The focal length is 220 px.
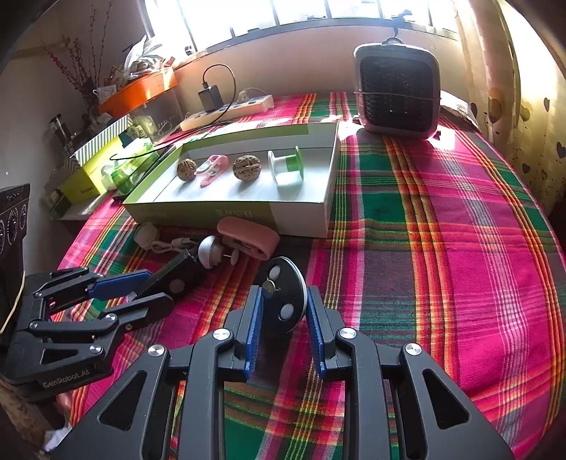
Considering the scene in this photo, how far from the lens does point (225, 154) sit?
0.297 metres

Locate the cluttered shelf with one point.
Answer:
[106, 117]

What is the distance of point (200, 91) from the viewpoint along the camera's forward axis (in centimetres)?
42.7

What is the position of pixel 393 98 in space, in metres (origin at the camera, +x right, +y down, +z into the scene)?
(0.139, -0.172, 0.203)

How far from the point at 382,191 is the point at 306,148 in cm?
12.0

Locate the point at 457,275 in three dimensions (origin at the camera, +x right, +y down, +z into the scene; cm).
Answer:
(12.5, 2.7, 11.5)

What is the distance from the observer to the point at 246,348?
73mm

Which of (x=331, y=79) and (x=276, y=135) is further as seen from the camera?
(x=331, y=79)

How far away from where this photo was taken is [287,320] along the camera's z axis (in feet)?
0.368

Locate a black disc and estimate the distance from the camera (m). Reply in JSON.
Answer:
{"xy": [283, 301], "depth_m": 0.115}

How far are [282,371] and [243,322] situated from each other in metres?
0.048

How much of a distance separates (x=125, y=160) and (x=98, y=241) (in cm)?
20.9

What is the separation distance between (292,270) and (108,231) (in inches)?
12.28

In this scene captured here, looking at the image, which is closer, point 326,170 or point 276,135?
point 326,170

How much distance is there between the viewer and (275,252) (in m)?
0.166

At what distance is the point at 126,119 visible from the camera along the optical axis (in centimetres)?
41.9

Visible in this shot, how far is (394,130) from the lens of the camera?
0.235 meters

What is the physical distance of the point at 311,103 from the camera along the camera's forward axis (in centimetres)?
41.6

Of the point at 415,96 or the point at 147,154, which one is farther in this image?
the point at 147,154
